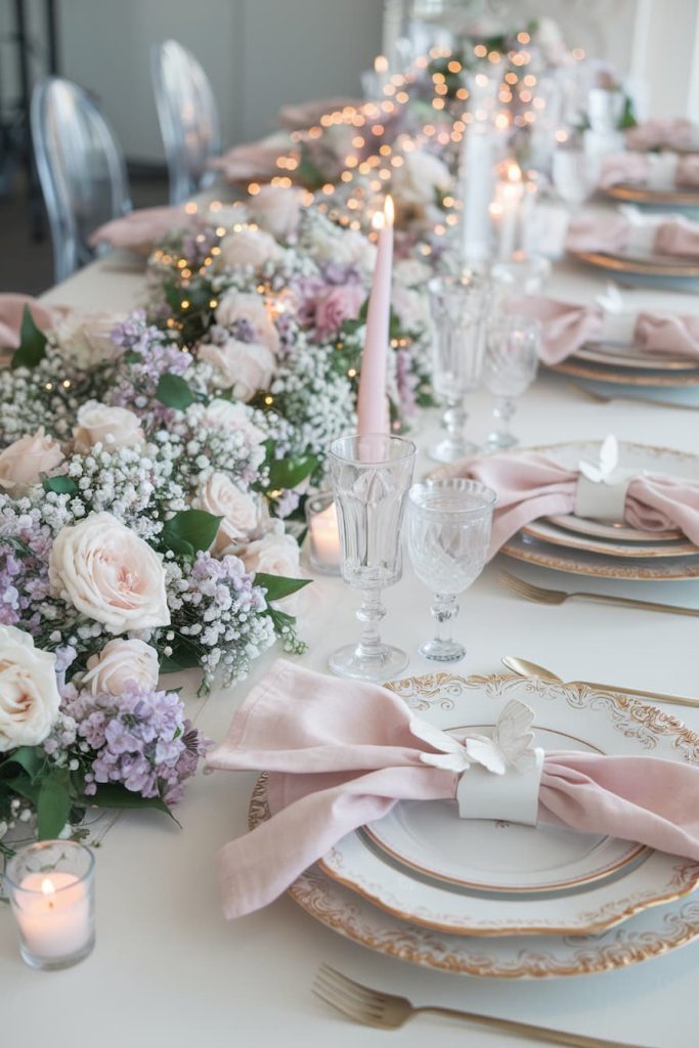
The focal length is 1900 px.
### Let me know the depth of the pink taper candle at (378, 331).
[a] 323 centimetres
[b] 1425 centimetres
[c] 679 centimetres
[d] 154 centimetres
[d] 154 centimetres

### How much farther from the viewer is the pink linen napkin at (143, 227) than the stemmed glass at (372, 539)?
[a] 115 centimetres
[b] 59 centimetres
[a] 115 centimetres

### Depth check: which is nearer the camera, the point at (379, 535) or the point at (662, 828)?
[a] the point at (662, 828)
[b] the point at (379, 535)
[a] the point at (662, 828)

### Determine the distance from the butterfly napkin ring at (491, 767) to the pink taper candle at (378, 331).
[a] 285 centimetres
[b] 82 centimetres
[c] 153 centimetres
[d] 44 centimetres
[d] 44 centimetres

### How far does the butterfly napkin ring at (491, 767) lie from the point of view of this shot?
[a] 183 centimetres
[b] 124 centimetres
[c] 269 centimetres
[b] 124 centimetres

